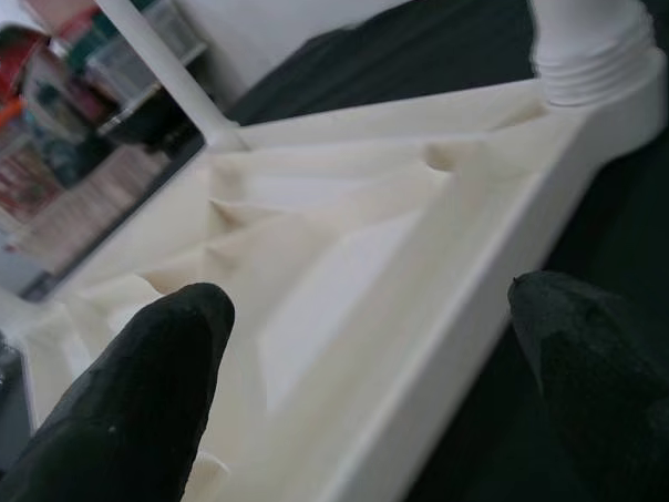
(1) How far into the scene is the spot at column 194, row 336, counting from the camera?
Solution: Approx. 7.9 cm
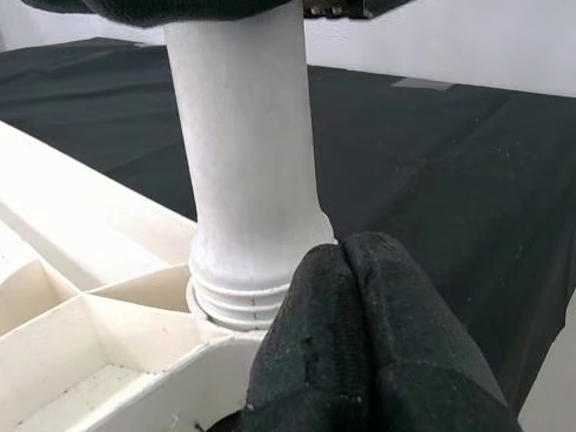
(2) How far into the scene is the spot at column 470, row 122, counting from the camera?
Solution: Approx. 44.9 cm
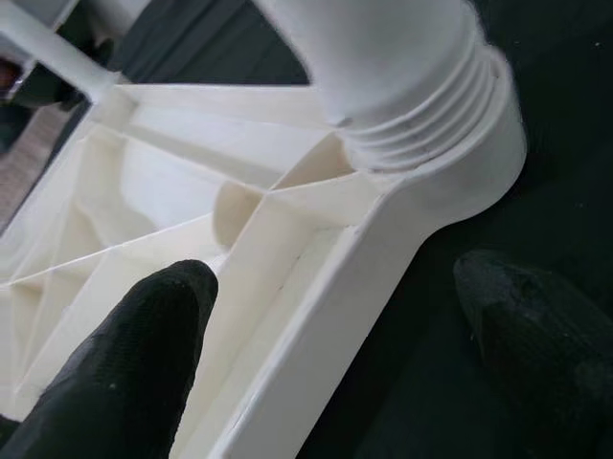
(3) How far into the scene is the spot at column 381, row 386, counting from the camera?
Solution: Approx. 14.6 cm
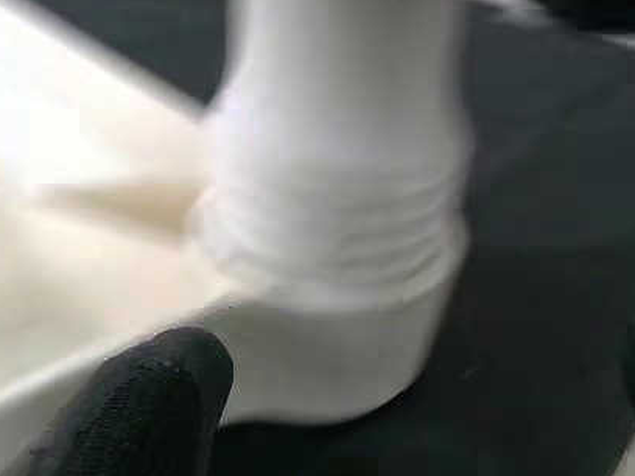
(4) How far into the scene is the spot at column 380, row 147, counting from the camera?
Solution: Approx. 13.4 cm
